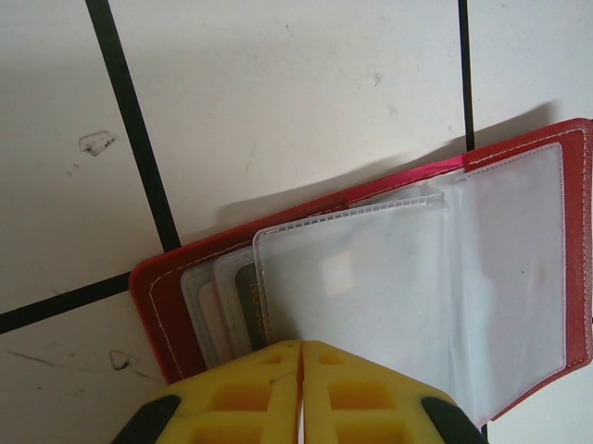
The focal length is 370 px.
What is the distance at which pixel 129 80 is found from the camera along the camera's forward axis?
7.4cm

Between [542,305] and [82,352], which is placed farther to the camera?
[542,305]

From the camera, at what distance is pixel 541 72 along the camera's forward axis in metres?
0.13

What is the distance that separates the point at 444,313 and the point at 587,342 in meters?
0.09

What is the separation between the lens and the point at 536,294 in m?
0.14

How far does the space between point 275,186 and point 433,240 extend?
0.166 ft

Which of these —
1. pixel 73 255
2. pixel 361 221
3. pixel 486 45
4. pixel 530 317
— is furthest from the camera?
pixel 530 317

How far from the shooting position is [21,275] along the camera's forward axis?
0.236 ft

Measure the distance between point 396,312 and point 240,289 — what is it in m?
0.05

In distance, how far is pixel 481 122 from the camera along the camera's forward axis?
122 mm

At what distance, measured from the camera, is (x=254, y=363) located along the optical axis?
0.08m

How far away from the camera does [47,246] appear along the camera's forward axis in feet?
0.24

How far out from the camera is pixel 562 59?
0.445 feet

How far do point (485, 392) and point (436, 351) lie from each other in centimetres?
3.7

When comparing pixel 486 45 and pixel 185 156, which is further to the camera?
pixel 486 45

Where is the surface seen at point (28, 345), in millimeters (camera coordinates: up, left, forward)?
(-25, 55, 75)

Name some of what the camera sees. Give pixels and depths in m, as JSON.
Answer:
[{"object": "card holder", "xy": [399, 277], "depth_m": 0.105}]

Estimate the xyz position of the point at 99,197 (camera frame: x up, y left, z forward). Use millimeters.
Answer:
(6, 40, 76)
